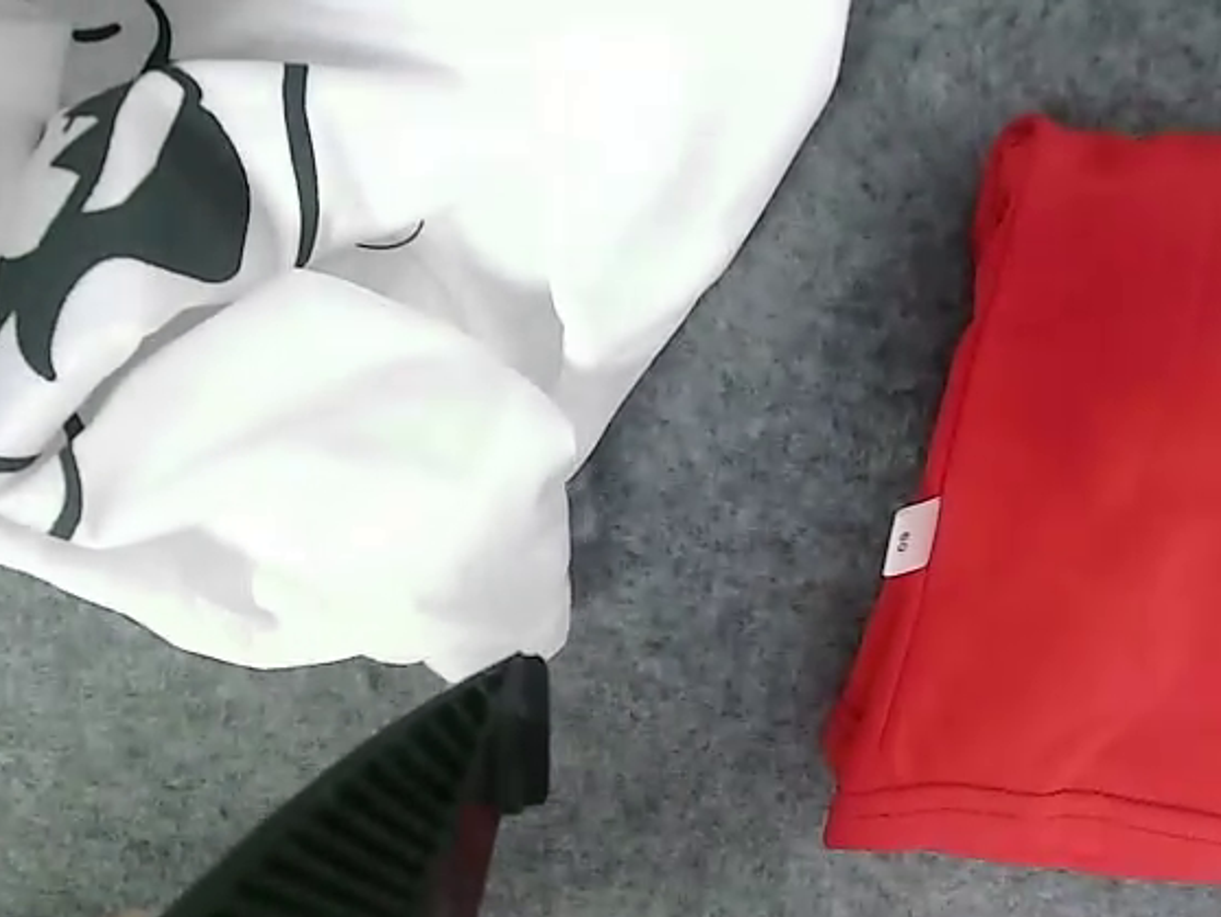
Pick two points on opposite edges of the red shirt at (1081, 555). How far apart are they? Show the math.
Real size: about 16.7 cm
Opposite edges: (1053, 867), (1120, 137)
Size in the image = sqrt((1120 - 1053)^2 + (867 - 137)^2) = 733 px
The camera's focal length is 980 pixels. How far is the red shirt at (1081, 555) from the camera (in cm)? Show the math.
Distance from the camera = focal length * real size / size in the image = 980 * 16.7 / 733 = 22.3 cm
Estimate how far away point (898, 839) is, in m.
0.237
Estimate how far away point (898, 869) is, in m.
0.267
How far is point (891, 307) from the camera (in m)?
0.221
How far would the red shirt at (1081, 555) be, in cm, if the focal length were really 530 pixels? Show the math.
Distance from the camera = focal length * real size / size in the image = 530 * 16.7 / 733 = 12.1 cm
